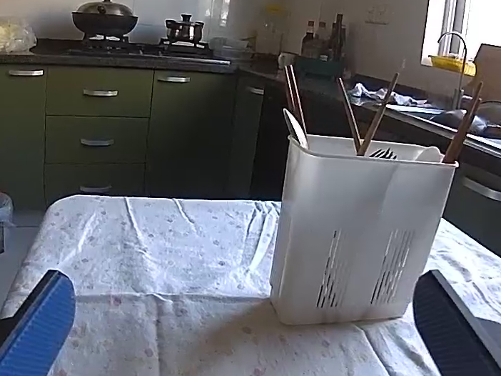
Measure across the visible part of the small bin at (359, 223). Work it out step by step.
Real size ≈ 16.5 cm
Edges: (349, 321), (374, 142)
Apparent size = √((374 − 349)² + (321 − 142)²) = 181 px
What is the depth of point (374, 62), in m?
1.99
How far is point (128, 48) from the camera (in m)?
2.03
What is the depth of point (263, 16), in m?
2.56
